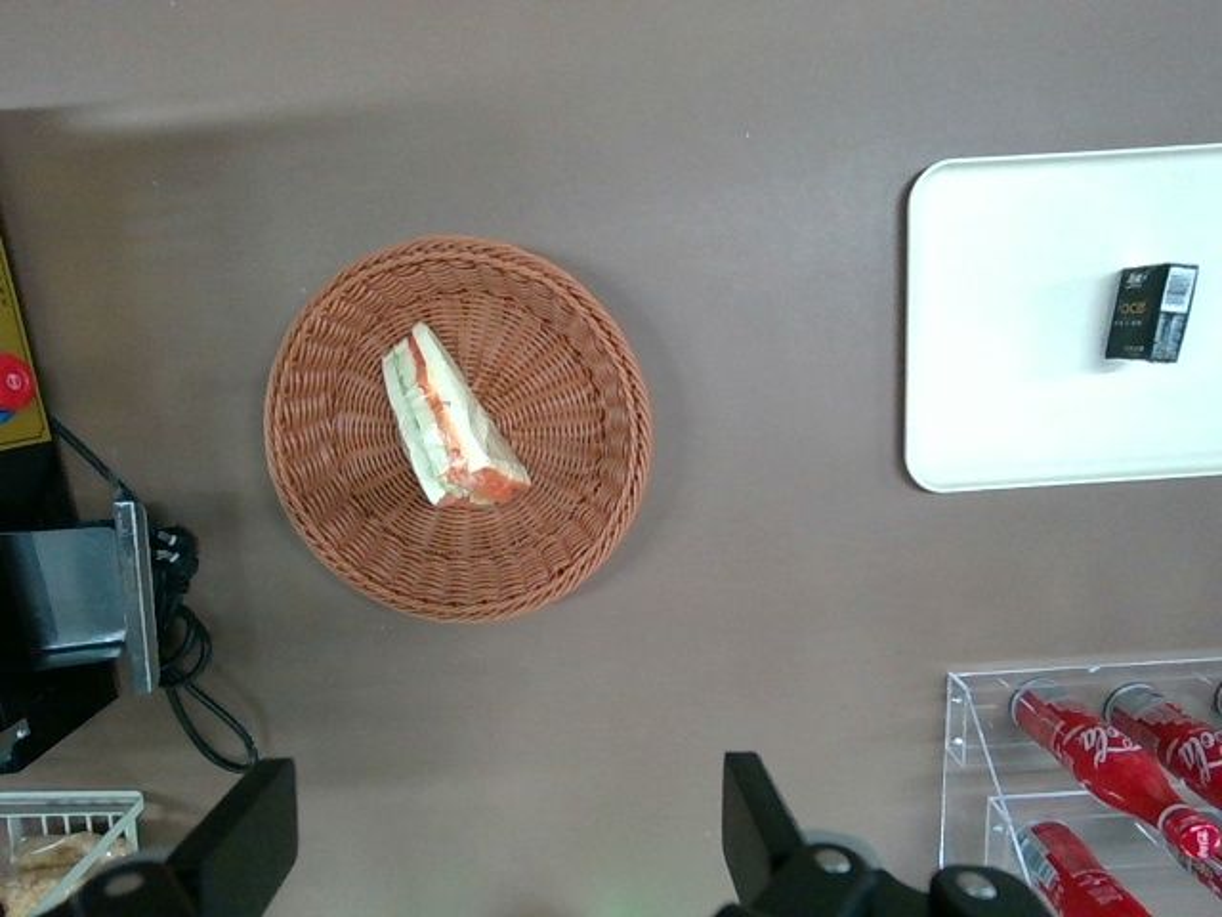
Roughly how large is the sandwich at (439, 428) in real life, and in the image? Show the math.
Physical size ≈ 14.2 cm
Edges: (388, 351), (491, 506)
Apparent size = √((491 − 388)² + (506 − 351)²) = 186 px
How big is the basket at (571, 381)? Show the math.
Physical size ≈ 29.3 cm
Edges: (319, 291), (596, 568)
Apparent size = √((596 − 319)² + (568 − 291)²) = 392 px
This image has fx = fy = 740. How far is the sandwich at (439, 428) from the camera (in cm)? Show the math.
Distance from the camera = focal length × physical size ÷ apparent size = 740 × 14.2 ÷ 186 = 56.5 cm
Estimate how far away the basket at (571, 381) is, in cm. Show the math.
Distance from the camera = focal length × physical size ÷ apparent size = 740 × 29.3 ÷ 392 = 55.3 cm
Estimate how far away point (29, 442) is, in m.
0.566
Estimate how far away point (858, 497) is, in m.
0.626
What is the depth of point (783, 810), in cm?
12.6
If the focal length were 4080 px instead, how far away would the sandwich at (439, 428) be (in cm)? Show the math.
Distance from the camera = focal length × physical size ÷ apparent size = 4080 × 14.2 ÷ 186 = 311.5 cm
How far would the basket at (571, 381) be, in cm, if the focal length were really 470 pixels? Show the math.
Distance from the camera = focal length × physical size ÷ apparent size = 470 × 29.3 ÷ 392 = 35.1 cm
